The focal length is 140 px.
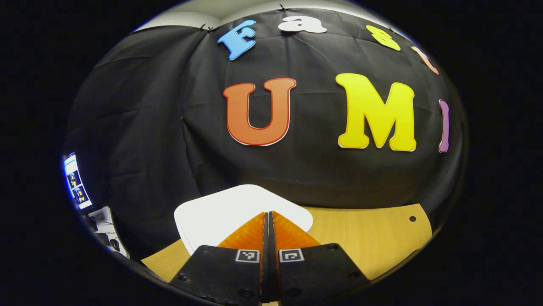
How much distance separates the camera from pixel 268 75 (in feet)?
1.518

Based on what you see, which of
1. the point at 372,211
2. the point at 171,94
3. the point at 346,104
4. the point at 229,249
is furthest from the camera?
the point at 171,94

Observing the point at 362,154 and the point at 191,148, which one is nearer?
the point at 362,154

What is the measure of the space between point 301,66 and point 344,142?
0.365 meters

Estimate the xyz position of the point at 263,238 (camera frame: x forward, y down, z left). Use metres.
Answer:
(0.089, 0.074, 0.005)

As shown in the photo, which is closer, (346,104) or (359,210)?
(346,104)

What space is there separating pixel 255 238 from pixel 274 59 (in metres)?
0.645

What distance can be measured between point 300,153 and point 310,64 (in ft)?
1.295

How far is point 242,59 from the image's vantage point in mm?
489

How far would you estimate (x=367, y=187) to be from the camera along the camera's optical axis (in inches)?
16.68

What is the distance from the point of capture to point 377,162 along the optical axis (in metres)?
0.383

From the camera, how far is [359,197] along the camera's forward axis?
0.451 metres

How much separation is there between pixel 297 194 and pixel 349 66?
61.5 cm

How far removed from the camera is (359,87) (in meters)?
0.337

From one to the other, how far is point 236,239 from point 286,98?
0.492m

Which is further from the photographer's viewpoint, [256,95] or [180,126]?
[180,126]

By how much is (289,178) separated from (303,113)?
0.283 metres

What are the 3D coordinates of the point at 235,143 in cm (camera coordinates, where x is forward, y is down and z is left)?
(56.1, -6.0, 14.7)

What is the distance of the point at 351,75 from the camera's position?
1.092 feet

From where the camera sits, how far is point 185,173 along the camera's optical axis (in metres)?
0.670

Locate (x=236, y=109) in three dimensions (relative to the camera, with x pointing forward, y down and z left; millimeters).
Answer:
(528, -226, 144)

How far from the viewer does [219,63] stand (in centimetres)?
53.0

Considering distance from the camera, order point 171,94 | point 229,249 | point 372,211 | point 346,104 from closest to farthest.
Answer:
point 229,249 → point 346,104 → point 372,211 → point 171,94
